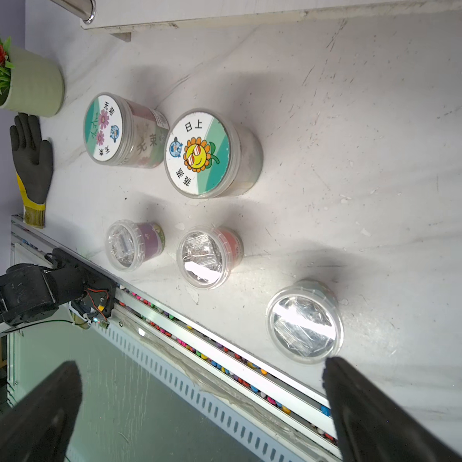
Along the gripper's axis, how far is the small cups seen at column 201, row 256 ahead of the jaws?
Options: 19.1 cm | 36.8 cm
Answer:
19.1 cm
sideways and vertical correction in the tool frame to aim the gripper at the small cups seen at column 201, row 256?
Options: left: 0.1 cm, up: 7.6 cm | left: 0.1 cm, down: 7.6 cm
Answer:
left: 0.1 cm, down: 7.6 cm
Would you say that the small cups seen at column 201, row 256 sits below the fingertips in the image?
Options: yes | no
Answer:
no
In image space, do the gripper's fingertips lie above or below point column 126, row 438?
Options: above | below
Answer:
above
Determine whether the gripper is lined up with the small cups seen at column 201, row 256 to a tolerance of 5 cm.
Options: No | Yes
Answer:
No
